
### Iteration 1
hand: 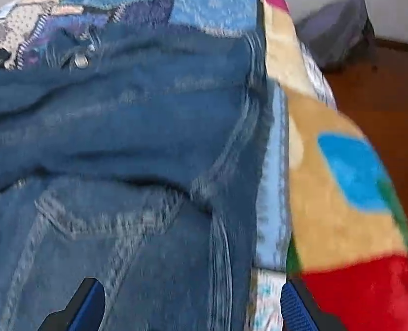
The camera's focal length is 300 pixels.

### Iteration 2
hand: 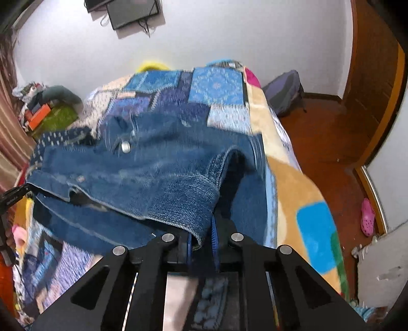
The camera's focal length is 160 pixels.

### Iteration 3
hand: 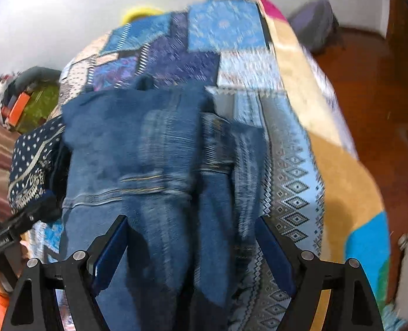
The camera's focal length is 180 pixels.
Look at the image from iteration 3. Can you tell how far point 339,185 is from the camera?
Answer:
Around 0.144 meters.
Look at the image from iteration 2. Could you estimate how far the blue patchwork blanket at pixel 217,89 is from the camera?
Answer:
Around 0.509 meters.
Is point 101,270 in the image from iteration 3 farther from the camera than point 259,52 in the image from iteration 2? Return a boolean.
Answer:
False
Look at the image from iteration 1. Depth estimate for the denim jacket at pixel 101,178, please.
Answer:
Around 0.225 meters.
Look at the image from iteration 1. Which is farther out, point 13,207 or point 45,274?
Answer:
Point 13,207.
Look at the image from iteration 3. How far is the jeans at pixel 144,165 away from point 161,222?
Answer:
Around 0.037 meters.
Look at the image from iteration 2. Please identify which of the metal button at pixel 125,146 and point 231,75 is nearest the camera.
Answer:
The metal button at pixel 125,146.
